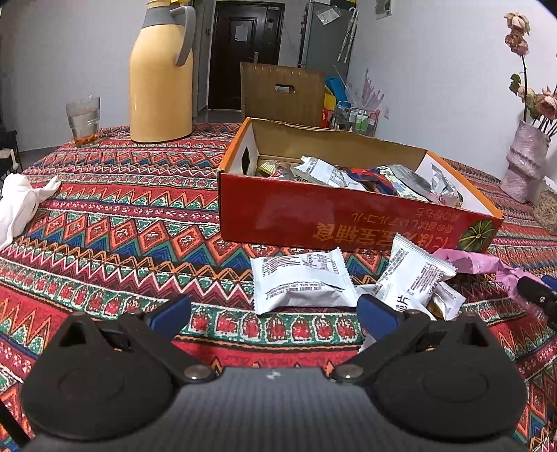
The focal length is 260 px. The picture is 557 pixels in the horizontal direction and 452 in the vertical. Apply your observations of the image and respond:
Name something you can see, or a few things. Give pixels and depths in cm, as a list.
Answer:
- white packs (299, 279): 18.9 cm

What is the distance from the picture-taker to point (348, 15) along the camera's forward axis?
2055mm

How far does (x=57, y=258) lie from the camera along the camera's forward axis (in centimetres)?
18.9

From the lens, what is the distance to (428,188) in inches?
10.79

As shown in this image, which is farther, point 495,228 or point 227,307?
point 495,228

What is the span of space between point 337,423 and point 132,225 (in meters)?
0.265

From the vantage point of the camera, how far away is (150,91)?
1.311 feet

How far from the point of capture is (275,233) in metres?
0.235

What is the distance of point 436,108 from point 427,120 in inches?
4.02

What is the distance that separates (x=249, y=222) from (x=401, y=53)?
1.922 metres

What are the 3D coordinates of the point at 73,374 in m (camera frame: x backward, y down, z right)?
(-0.043, 0.036, -0.050)

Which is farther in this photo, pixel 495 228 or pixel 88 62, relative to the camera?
pixel 88 62

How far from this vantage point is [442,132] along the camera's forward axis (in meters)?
1.064

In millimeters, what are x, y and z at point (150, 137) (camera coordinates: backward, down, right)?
(-451, -188, -247)

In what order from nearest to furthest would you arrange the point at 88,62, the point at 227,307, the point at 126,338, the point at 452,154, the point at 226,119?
1. the point at 126,338
2. the point at 227,307
3. the point at 452,154
4. the point at 88,62
5. the point at 226,119

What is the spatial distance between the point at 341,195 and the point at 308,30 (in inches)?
116.69

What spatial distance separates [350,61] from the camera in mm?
2375

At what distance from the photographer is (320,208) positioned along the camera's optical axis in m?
0.217
